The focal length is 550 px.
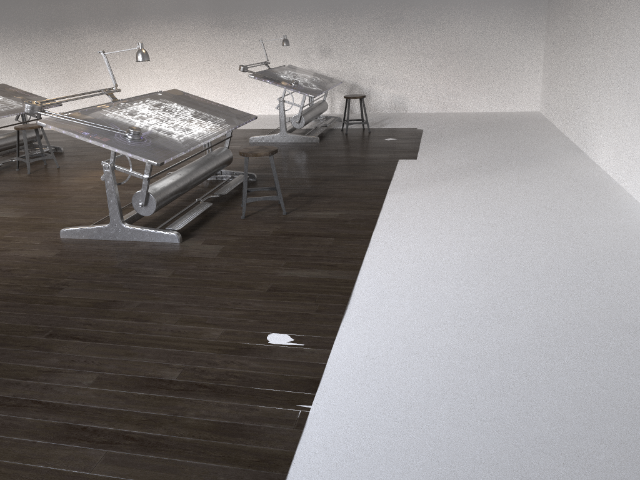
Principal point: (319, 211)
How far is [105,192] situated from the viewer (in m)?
5.41

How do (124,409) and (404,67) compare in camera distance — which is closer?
(124,409)

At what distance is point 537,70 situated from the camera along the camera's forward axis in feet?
29.4

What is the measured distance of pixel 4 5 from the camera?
1060 cm

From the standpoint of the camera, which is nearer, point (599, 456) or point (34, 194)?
point (599, 456)

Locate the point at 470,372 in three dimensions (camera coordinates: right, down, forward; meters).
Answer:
(0.64, 0.69, 2.35)

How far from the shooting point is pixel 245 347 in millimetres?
2613

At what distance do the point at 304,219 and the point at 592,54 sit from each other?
3853 millimetres

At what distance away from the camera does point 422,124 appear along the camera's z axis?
8.45 m

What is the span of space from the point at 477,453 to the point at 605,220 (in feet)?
9.03

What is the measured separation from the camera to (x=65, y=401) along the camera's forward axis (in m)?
2.28

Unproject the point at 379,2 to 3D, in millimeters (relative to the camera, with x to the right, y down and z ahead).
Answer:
(977, -3447, 9160)

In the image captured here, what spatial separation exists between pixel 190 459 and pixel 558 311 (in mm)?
1916

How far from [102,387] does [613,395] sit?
6.83 feet

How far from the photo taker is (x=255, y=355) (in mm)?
2543

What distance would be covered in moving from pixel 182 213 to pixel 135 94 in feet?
22.3

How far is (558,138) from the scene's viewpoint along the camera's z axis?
6.97 metres

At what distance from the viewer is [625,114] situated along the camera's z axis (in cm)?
482

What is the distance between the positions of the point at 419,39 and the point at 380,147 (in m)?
3.21

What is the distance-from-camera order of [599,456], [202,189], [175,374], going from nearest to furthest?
[599,456], [175,374], [202,189]

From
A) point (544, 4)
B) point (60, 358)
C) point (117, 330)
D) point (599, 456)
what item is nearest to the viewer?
point (599, 456)

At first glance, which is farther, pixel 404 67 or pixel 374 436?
pixel 404 67

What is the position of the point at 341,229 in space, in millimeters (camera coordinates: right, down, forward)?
(160, 138, 4104)
